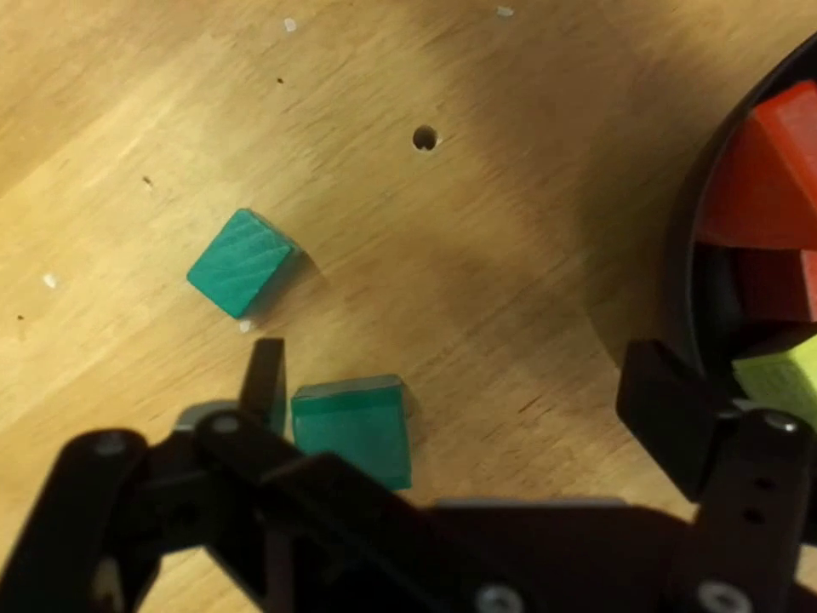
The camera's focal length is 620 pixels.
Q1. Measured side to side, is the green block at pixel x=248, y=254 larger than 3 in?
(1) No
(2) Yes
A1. (1) No

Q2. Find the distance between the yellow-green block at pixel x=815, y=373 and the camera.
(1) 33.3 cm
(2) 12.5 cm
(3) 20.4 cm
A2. (3) 20.4 cm

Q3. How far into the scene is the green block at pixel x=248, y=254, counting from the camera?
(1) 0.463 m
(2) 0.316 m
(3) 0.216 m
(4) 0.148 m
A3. (3) 0.216 m

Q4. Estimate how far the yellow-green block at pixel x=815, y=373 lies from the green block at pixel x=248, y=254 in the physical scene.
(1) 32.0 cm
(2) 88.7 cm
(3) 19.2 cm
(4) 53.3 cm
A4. (3) 19.2 cm

